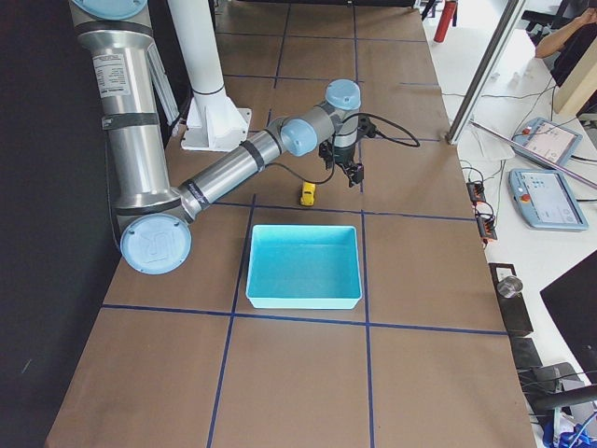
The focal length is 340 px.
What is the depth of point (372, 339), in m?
0.983
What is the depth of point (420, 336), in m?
0.986
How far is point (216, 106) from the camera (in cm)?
133.1
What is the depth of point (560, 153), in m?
1.524
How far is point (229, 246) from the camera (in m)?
1.155
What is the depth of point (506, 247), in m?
1.273
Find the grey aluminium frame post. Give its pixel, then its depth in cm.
(509, 15), 102.7 cm
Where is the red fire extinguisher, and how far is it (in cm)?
(448, 14), 196.1 cm
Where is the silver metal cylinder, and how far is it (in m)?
(511, 286), 1.090 m
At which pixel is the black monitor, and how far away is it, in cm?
(571, 299), 90.6 cm
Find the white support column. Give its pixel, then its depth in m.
(214, 122), 1.371 m
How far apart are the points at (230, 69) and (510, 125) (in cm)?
141.1
